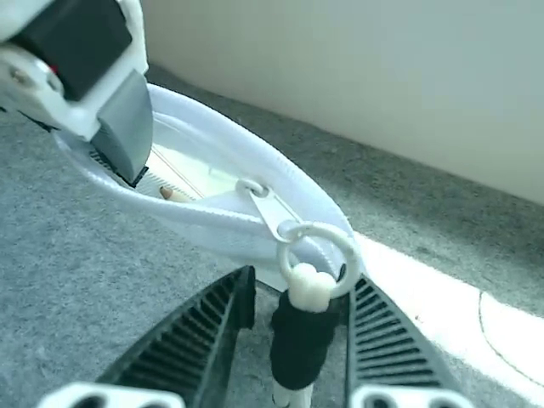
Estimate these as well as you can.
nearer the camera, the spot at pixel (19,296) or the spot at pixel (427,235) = The spot at pixel (19,296).
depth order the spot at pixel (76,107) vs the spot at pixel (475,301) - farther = The spot at pixel (475,301).
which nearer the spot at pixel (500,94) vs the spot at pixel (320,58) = The spot at pixel (500,94).
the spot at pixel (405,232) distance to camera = 371 millimeters.
